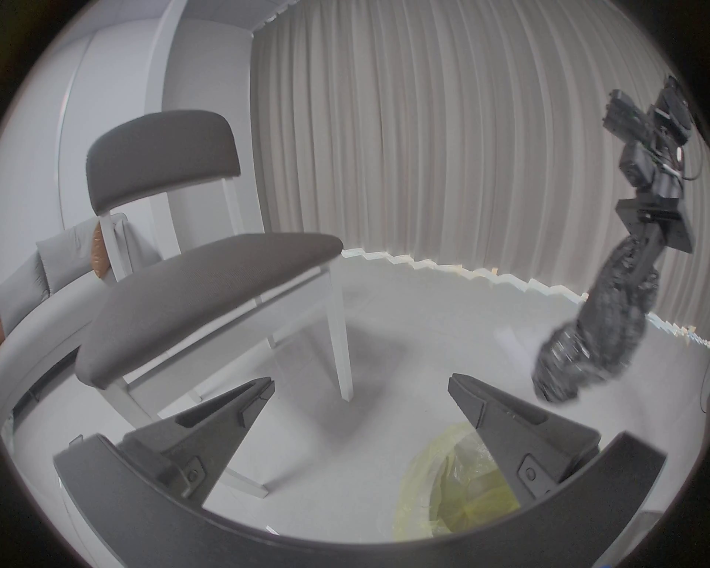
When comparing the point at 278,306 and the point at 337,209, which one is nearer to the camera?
the point at 278,306

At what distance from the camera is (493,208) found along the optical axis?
992mm

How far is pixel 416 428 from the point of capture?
1.316 feet

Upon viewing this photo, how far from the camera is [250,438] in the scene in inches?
14.74

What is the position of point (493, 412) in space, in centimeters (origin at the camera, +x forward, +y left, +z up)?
(5.3, -5.1, -4.7)

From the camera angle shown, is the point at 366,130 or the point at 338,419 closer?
the point at 338,419

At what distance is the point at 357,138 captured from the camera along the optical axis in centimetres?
121.6

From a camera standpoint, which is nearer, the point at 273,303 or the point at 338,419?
the point at 273,303

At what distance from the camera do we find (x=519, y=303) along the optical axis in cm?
83.2

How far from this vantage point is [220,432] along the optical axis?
0.166 feet

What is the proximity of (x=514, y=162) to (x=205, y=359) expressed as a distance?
1.431 meters

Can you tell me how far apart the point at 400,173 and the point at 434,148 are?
27.9cm

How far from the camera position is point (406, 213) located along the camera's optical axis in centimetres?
130.2

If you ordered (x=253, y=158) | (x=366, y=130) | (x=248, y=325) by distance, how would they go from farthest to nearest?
(x=253, y=158) → (x=366, y=130) → (x=248, y=325)

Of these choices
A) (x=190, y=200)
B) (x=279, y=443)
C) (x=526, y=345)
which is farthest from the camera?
(x=190, y=200)

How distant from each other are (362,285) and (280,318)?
887 mm

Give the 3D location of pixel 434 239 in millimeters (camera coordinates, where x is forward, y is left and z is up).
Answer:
(1244, -548, 315)

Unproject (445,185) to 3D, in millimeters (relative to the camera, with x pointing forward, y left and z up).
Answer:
(1048, -567, 618)

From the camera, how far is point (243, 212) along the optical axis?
1.857 m

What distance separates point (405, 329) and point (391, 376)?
0.786ft

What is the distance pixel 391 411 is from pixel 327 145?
1.759 meters

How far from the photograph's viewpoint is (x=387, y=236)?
143.6cm

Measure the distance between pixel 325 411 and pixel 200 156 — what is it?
0.727 m
